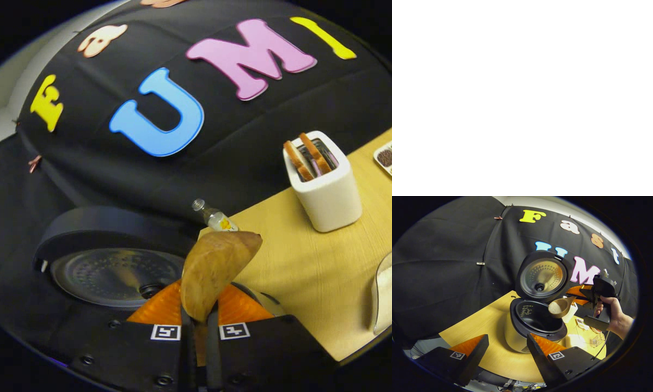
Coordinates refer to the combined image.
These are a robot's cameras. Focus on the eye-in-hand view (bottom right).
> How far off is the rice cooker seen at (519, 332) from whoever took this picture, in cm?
22.4
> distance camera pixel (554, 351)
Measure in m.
0.080
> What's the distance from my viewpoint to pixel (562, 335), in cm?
25.1
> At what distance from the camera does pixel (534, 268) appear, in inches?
13.0
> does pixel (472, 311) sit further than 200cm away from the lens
no
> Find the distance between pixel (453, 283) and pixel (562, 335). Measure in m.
0.836
